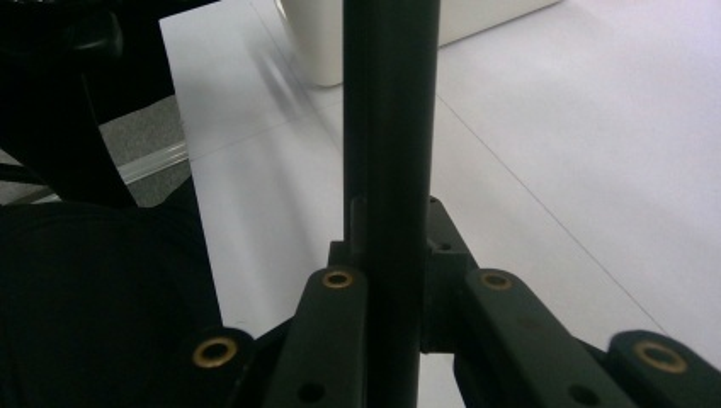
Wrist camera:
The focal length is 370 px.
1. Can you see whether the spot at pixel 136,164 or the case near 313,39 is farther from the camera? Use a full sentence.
Out of the spot at pixel 136,164 and the case near 313,39, the one further from the camera is the spot at pixel 136,164.
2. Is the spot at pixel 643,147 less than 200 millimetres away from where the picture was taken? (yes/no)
No.
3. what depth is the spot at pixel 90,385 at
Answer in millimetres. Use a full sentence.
In camera coordinates, the spot at pixel 90,385 has a depth of 178 millimetres.
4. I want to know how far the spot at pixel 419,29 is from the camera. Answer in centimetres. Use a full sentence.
In camera coordinates, the spot at pixel 419,29 has a depth of 6.5 centimetres.
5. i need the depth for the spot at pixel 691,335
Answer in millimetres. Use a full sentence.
The spot at pixel 691,335 has a depth from the camera of 175 millimetres.
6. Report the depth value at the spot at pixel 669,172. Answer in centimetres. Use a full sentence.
The spot at pixel 669,172 appears at a camera distance of 22.8 centimetres.
